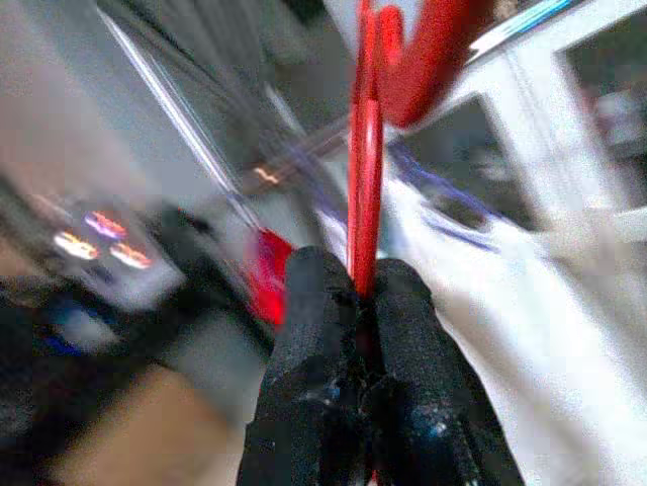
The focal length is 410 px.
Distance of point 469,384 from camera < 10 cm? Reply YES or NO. YES.
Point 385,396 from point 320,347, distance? 1.2 cm.
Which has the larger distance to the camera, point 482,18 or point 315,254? Point 315,254.
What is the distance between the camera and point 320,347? 6.2 cm.
